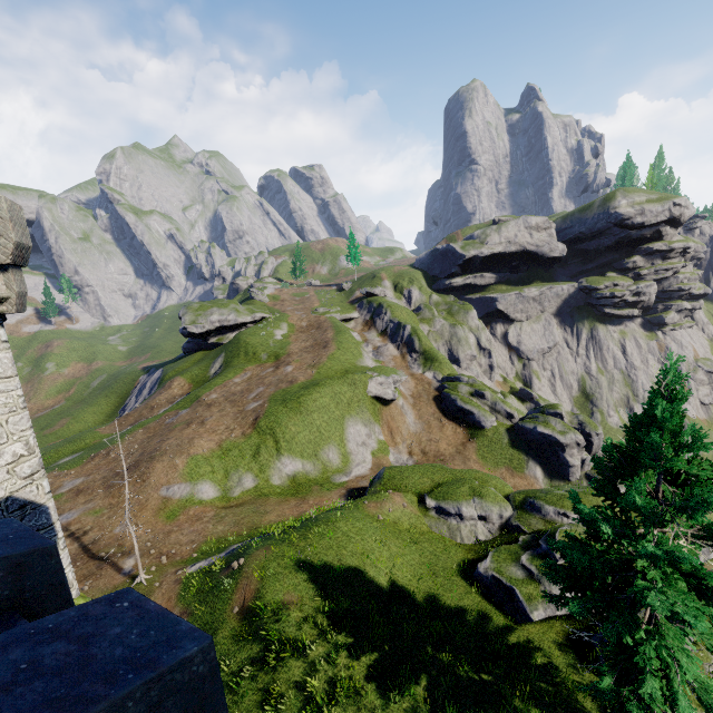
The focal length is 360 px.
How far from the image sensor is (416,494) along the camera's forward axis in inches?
945

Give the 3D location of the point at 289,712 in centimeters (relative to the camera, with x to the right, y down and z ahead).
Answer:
(-231, 1218, 1220)

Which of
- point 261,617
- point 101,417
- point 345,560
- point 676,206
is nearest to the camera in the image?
point 261,617

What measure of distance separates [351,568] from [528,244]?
6541 cm

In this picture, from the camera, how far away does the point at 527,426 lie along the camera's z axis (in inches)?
1347

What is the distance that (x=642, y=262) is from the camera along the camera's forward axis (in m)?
64.4

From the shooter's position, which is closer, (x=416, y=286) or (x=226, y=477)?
(x=226, y=477)

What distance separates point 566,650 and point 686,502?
34.6 feet

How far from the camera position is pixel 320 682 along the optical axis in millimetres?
12836

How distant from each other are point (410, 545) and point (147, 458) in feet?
71.4

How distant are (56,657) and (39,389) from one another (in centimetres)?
8672

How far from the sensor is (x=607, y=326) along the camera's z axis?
216 feet

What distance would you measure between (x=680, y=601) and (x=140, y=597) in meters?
11.9

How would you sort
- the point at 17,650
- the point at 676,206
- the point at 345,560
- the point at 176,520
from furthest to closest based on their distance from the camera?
the point at 676,206 > the point at 176,520 > the point at 345,560 > the point at 17,650

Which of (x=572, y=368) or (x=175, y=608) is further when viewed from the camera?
(x=572, y=368)

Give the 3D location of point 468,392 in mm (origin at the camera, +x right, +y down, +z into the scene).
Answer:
(12435, 4021, 39594)

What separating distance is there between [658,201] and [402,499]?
72.5m

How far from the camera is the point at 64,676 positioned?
2592 millimetres

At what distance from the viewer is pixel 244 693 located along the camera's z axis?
12914 millimetres

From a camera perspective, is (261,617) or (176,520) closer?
(261,617)

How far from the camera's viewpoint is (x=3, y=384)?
10.4m

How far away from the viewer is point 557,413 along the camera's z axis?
34062 millimetres

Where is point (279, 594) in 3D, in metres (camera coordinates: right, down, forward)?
(-3.39, 10.42, 15.62)
